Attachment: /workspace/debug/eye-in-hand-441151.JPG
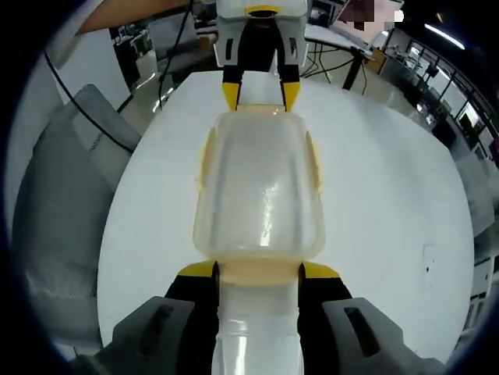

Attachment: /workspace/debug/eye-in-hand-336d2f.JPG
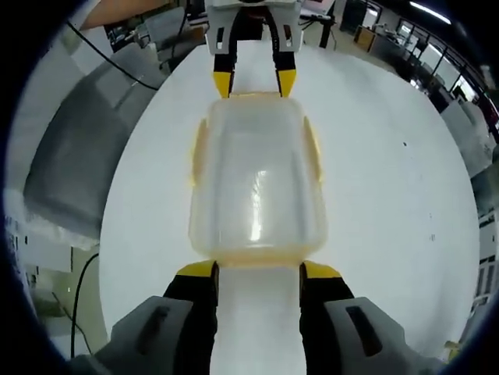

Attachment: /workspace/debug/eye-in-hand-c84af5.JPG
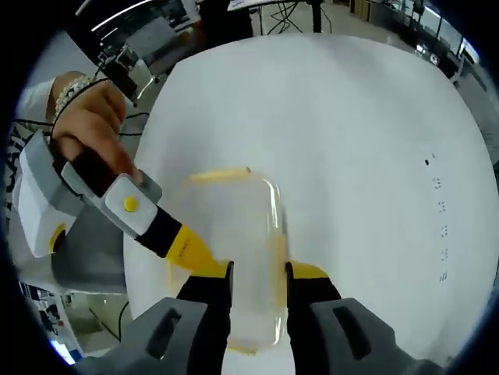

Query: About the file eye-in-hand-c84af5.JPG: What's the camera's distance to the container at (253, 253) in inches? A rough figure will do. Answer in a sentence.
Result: That's 8 in.
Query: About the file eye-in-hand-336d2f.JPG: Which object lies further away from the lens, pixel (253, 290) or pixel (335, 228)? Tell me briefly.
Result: Pixel (335, 228), by depth.
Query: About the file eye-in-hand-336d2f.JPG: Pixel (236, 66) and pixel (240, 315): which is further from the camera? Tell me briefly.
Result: Pixel (236, 66), by depth.
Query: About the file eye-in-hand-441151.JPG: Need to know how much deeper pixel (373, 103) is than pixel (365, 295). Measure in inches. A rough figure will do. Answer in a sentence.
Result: That's about 9 in.
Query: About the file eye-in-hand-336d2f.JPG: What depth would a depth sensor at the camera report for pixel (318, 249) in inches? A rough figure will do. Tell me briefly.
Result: 7 in, roughly.
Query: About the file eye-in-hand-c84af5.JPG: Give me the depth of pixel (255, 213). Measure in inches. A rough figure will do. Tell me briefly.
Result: Maybe 8 in.
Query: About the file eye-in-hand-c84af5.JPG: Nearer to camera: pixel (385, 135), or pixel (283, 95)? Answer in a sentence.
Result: Pixel (385, 135) is nearer.
